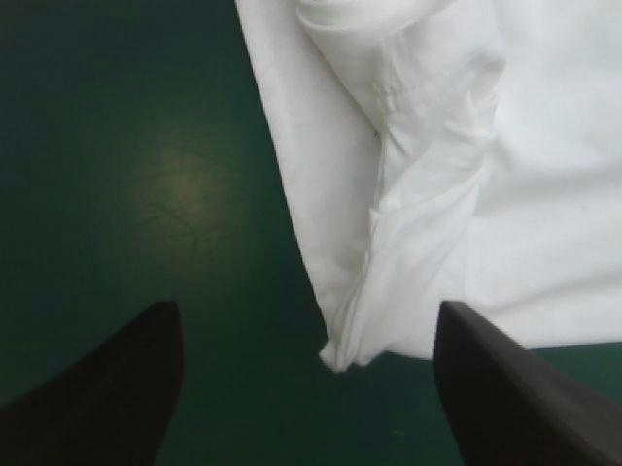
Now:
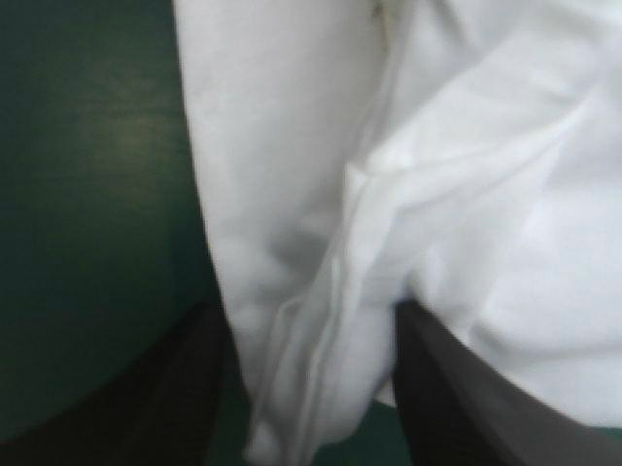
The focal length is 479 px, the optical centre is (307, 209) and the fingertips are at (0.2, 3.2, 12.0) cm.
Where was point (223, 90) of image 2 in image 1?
[303, 181]
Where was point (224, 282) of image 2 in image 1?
[314, 283]
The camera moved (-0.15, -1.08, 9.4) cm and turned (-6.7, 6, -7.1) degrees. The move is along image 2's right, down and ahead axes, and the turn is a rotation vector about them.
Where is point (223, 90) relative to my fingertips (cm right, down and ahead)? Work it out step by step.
In image 1: (303, 181)
Lens distortion: small
Corrected for the turn = (303, 181) rotated by (6.7, -6, 7.1) degrees = (259, 120)
Parallax in x = 259 − 223 = 36 px
Pixels from centre = 259 − 307 = -48 px
Depth = (focal length × move right − pixels from centre × move ahead) / parallax = (479 × (-0.15) − (-48) × 9.4) / 36 = (-71.85 − (-451.2)) / 36 = 379.35 / 36 = 10.5 cm
Right of the camera = (x − centre x) × depth / focal length = (223 − 307) × 10.5 / 479 = -1.8 cm
Down from the camera = (y − centre y) × depth / focal length = (90 − 209) × 10.5 / 479 = -2.6 cm
From the fingertips = (right, down, depth) − fingertips = (-1.8, -2.6, 10.5) − (0.2, 3.2, 12.0) = (-2.0, -5.8, -1.5) cm
Between the fingers? no
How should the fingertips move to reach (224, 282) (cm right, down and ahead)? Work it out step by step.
In image 1: (314, 283)
Lens distortion: small
Corrected for the turn = (314, 283) rotated by (6.7, -6, 7.1) degrees = (258, 224)
Parallax in y = 224 − 282 = -58 px
Pixels from centre = 224 − 209 = 15 px
Depth = (focal length × move down − pixels from centre × move ahead) / parallax = (479 × (-1.08) − 15 × 9.4) / (-58) = (-517.32 − 141) / (-58) = -658.32 / (-58) = 11.4 cm
Right of the camera = (x − centre x) × depth / focal length = (224 − 307) × 11.4 / 479 = -2.0 cm
Down from the camera = (y − centre y) × depth / focal length = (282 − 209) × 11.4 / 479 = 1.7 cm
From the fingertips = (right, down, depth) − fingertips = (-2.0, 1.7, 11.4) − (0.2, 3.2, 12.0) = (-2.2, -1.5, -0.6) cm
Between the fingers? maybe
